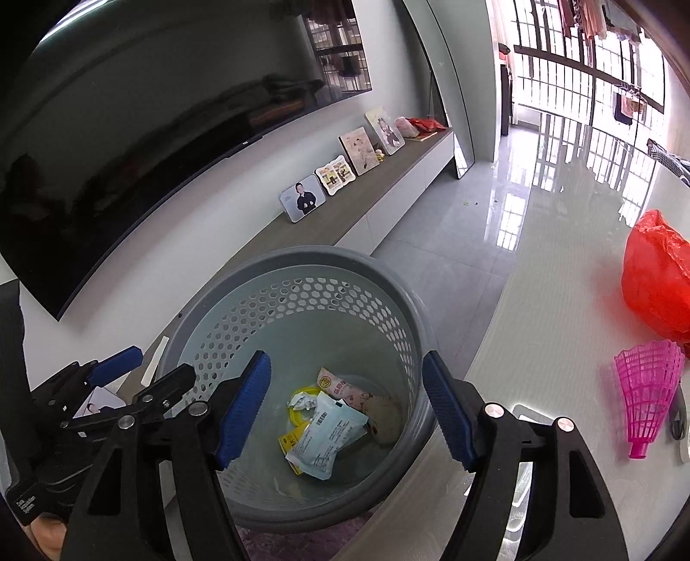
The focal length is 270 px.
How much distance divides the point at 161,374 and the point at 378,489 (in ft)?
0.722

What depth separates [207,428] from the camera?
66 millimetres

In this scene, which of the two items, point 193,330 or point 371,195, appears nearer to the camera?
point 193,330

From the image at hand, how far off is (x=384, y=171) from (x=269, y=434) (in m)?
1.052

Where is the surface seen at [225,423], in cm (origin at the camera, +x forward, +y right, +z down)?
(7.0, -3.8, 4.0)

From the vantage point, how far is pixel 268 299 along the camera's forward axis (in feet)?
1.019

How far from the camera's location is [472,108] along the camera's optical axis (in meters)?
1.469

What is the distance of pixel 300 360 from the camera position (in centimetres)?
39.2

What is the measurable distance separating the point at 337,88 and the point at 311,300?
93.9 centimetres

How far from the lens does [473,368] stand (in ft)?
0.455

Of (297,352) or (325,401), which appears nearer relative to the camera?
(325,401)

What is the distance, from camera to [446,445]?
11.6 centimetres

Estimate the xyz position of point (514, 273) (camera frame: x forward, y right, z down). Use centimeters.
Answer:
(17.4, 12.9, -1.6)

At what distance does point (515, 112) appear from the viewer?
84.16 inches

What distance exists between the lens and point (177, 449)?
5.3cm

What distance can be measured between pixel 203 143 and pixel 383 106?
105.3 cm

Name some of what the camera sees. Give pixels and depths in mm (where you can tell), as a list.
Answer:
- white table [560,345]: 129 mm
- beige fluffy ball [384,414]: 343 mm
- red plastic bag [655,276]
- pink shuttlecock [647,388]
